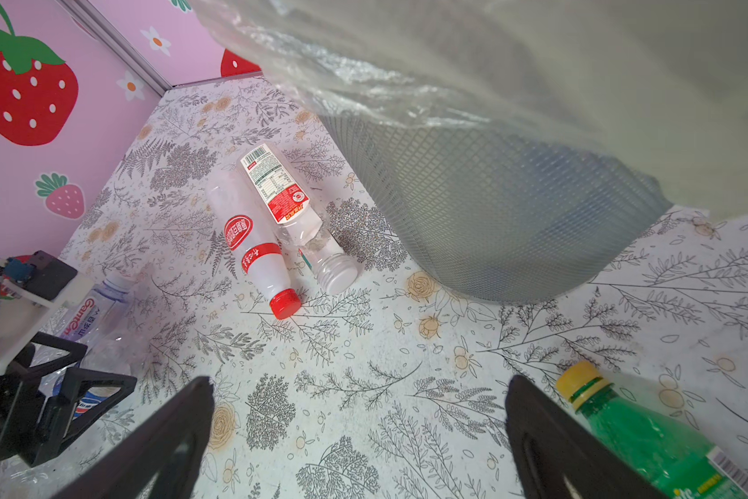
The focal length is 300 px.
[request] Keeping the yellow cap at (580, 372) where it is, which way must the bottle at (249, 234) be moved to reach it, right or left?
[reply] right
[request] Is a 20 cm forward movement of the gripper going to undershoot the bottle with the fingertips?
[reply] yes
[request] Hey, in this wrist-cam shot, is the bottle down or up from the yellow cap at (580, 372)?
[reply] up
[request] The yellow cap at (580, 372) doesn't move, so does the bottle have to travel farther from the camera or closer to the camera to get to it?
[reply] closer
